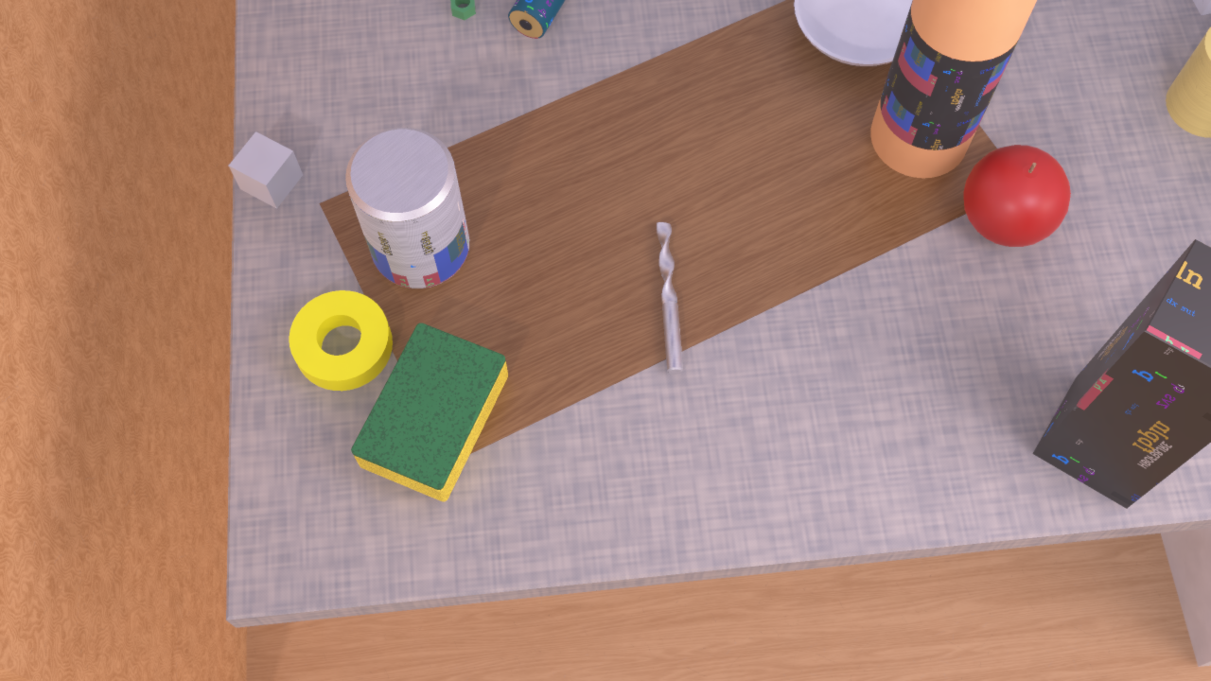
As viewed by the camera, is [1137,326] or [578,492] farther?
[578,492]

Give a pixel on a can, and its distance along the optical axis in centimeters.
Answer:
(409, 206), 87.0 centimeters

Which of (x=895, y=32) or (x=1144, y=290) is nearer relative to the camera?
(x=1144, y=290)

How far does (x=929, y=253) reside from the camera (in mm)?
980

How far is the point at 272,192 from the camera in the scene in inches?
38.57

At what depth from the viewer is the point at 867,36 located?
41.50 inches

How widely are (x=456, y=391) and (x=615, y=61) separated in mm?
321

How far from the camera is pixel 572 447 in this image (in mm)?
918

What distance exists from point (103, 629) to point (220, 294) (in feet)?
1.889

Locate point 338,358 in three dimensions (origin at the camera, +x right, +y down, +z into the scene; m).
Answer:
(-0.190, 0.013, 0.925)

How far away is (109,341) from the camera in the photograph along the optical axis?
116.8 cm

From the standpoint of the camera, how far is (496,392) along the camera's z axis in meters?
0.921

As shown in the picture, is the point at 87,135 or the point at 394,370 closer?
the point at 394,370

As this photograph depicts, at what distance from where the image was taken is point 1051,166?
0.932 m

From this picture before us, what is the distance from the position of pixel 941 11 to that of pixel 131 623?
848 mm

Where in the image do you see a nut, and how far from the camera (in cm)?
(463, 11), 105.9 cm

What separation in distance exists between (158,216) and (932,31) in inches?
33.18

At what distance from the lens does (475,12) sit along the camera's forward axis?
1.069 meters

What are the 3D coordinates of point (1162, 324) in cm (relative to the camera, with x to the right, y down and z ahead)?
(30.9, -0.9, 72.4)
